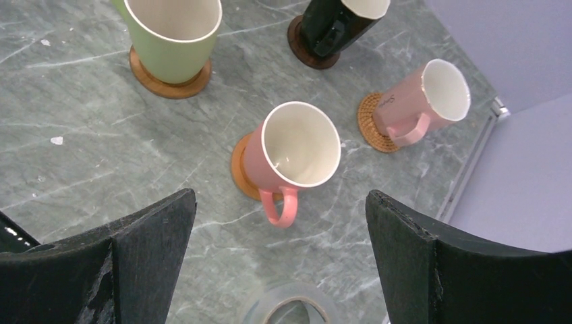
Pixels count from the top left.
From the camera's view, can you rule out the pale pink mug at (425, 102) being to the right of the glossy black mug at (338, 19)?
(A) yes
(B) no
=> B
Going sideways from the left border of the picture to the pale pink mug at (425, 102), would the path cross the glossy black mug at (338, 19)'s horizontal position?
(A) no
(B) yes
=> B
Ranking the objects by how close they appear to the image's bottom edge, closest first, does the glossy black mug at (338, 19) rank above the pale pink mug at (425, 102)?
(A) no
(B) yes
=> A
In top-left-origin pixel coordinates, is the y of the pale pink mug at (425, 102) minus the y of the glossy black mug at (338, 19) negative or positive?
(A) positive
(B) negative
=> A
